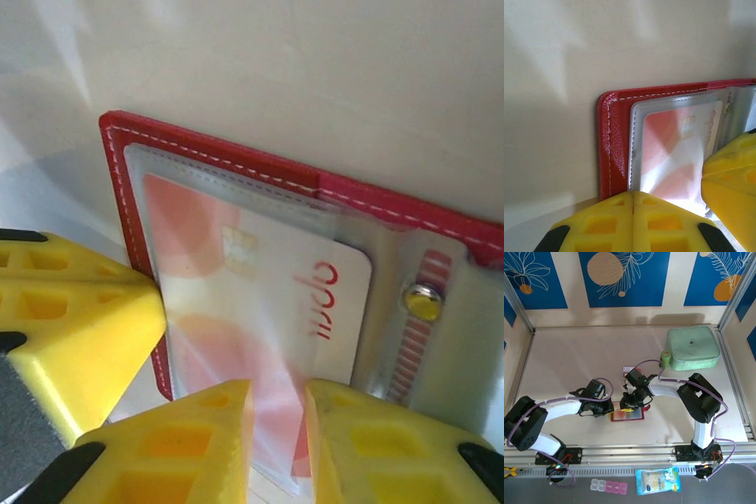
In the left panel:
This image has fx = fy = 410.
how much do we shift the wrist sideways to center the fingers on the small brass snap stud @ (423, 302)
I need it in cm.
2.2cm to the right
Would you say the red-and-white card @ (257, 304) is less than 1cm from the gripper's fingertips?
no
